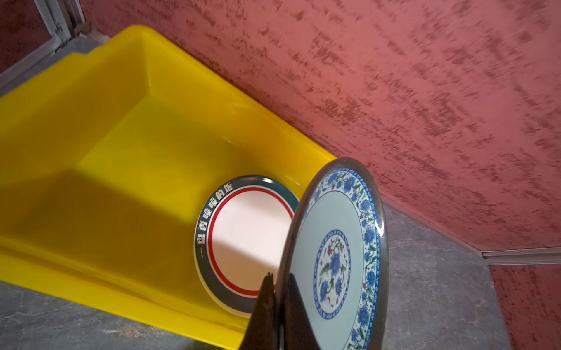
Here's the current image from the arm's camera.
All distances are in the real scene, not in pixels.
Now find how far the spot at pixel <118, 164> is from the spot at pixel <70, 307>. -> 5.8 inches
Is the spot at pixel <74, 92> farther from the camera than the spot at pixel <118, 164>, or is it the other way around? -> the spot at pixel <118, 164>
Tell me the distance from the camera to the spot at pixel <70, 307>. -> 7.6 inches
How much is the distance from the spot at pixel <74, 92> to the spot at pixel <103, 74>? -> 1.3 inches
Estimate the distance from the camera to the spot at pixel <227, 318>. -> 9.1 inches
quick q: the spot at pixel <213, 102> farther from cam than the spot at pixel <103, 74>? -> yes
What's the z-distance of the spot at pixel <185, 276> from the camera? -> 9.4 inches
